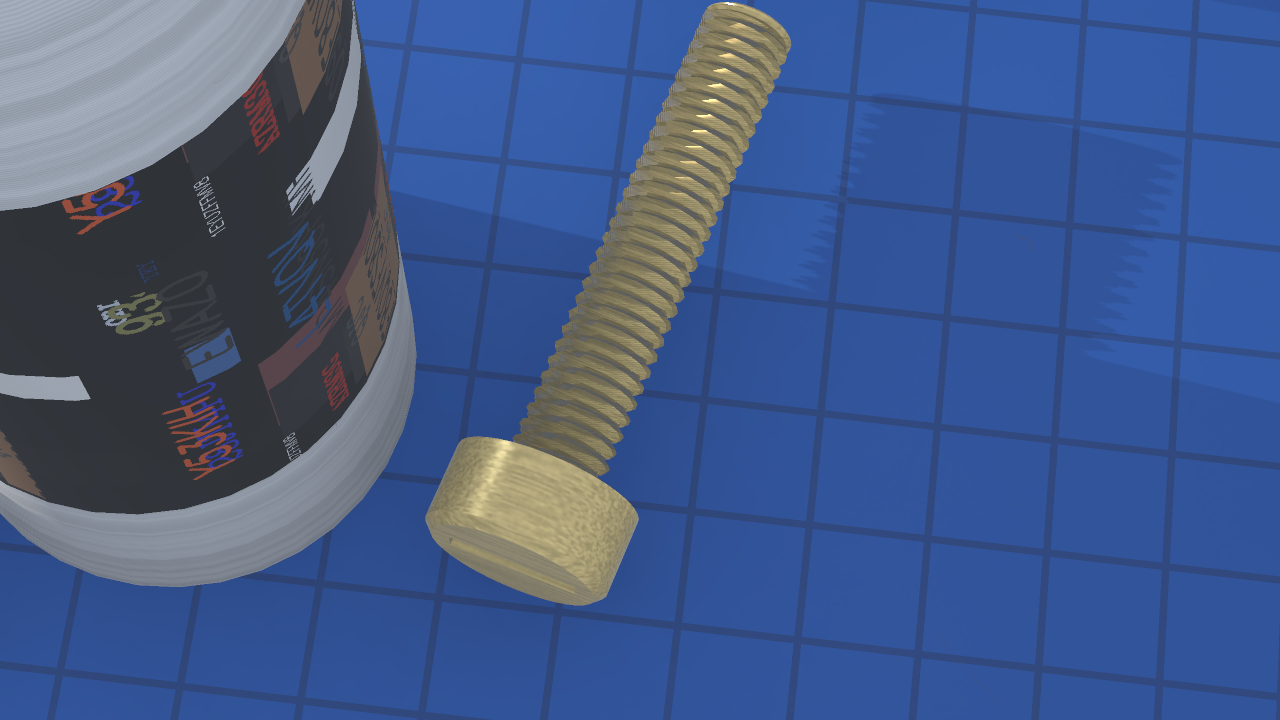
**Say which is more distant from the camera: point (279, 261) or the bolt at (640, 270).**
the bolt at (640, 270)

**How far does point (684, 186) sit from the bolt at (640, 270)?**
1.6 cm

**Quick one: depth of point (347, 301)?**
37.2 cm

